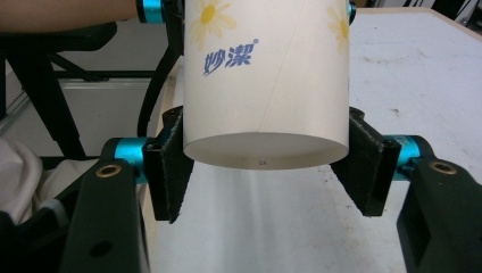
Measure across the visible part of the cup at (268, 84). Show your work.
Physical size ≈ 5.5 cm
Edges: (184, 84), (348, 84)
Size in the image = 348 - 184 = 164 px
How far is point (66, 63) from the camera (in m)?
1.38
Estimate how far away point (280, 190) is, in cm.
21.0
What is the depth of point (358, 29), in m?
0.45
